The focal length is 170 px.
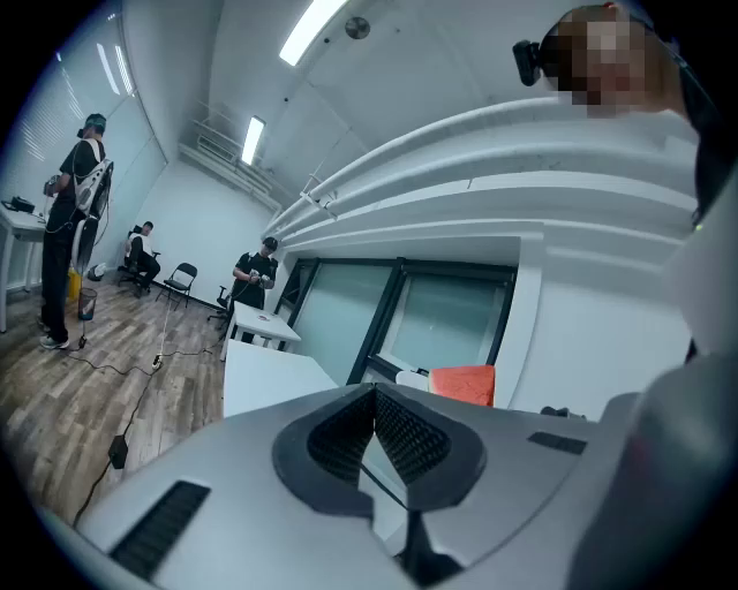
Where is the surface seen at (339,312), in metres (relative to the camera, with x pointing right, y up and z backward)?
(-0.351, -0.180, -1.858)

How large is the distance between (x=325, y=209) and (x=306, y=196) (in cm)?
21.7

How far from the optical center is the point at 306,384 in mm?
803

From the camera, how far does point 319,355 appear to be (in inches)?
71.49

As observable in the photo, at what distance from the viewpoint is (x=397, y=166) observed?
5.133 feet

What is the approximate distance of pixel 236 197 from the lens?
2901 mm

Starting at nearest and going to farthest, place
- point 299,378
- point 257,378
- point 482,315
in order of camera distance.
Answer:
point 257,378
point 299,378
point 482,315

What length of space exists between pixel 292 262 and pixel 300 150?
195.4 centimetres

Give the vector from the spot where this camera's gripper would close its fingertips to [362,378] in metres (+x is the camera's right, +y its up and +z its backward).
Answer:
(-0.084, -0.627, -1.243)

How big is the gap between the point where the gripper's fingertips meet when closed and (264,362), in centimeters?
97.8

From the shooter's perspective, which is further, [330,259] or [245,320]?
[330,259]

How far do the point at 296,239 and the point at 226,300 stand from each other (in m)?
1.676

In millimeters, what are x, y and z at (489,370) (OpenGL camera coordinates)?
(117, -74, -146)

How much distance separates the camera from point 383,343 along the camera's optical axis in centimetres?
137.0

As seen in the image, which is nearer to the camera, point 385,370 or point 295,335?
point 385,370

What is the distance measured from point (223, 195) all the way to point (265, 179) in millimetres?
993

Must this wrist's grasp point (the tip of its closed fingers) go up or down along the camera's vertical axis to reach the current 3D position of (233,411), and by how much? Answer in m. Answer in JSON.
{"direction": "down", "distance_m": 0.307}

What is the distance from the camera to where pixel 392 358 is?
126.3 cm

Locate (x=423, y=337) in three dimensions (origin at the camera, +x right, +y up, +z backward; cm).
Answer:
(36.2, -28.5, -117.0)

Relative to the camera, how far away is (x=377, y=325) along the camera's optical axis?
1.356m

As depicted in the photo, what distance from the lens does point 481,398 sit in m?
0.128

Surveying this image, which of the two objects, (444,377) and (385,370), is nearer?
(444,377)

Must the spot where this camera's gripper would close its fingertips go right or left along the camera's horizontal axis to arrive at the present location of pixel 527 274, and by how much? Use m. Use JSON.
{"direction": "right", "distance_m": 0.657}

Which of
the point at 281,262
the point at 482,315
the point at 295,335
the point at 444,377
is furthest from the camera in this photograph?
the point at 281,262

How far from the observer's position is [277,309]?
3.023m

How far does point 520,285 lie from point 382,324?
0.974 metres

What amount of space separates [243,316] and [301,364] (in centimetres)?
84.3
